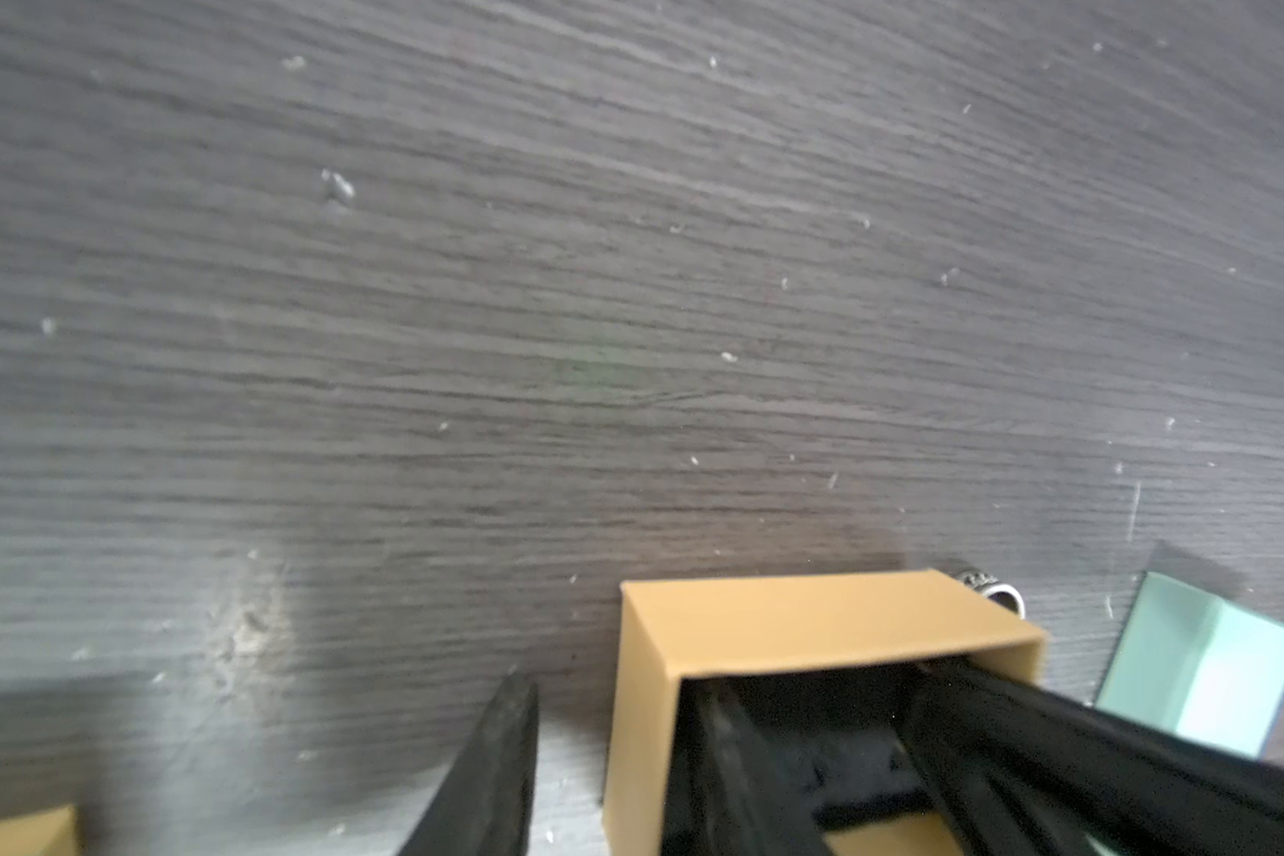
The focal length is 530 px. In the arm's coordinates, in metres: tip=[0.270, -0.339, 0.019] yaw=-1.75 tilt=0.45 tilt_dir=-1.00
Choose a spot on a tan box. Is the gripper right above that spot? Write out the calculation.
Tan box: pixel (758, 624)
Where the gripper would land: (603, 702)
Gap right in the image ≈ 0.023 m
Gap up in the image ≈ 0.017 m
Image right, in the arm's axes = (cos(yaw), sin(yaw)) = (cos(-1.75), sin(-1.75)) = (-0.178, -0.984)
Image up, in the arm's axes = (-sin(yaw), cos(yaw)) = (0.984, -0.178)
Move = gap right × image right + gap up × image up = 0.023 × (-0.178, -0.984) + 0.017 × (0.984, -0.178) = (0.013, -0.026) m
Target = tip + move = (0.270, -0.339) + (0.013, -0.026) = (0.283, -0.365) m
Length of the move = √(0.013² + (-0.026)²) = 0.029 m
Lined up (within 0.02 m)? 0.029 ≥ 0.02, so no
